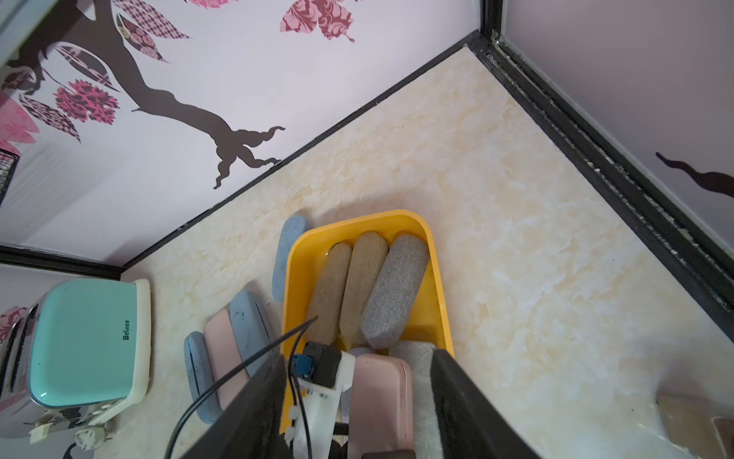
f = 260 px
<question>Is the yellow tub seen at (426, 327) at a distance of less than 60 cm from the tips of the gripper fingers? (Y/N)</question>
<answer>Y</answer>
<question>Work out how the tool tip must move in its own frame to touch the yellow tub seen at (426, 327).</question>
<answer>9.9 cm to the right, then 21.6 cm down, then 21.9 cm forward</answer>
